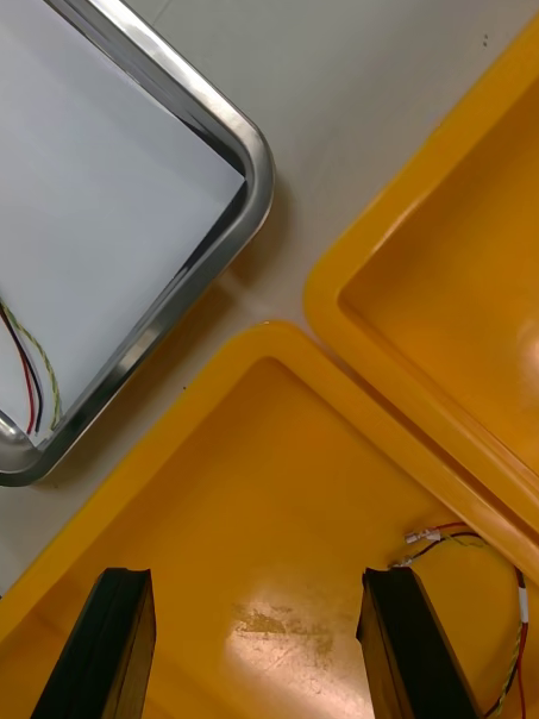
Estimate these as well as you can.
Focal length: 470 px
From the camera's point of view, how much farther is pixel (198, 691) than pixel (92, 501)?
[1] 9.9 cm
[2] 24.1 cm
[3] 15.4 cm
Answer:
1
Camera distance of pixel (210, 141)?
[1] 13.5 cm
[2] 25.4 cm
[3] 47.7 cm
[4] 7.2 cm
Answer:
2
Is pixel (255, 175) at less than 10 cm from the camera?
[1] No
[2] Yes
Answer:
1
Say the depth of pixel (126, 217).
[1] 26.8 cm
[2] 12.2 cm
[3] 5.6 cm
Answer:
1
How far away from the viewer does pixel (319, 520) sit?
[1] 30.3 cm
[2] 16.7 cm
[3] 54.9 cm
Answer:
1
